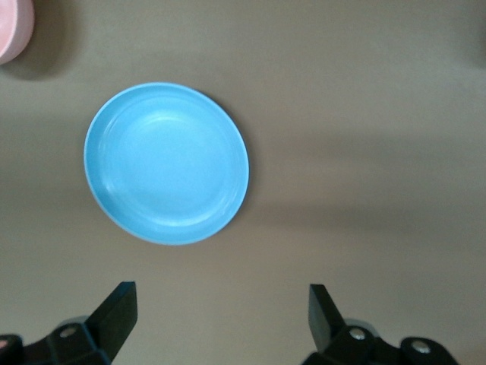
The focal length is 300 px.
Teleop here, how wide is the blue plate seen at (165, 157) so I can set the jaws? About 200 mm.
How far is the blue plate seen at (165, 157) from me, looking through this camera? I'd say 370 mm.
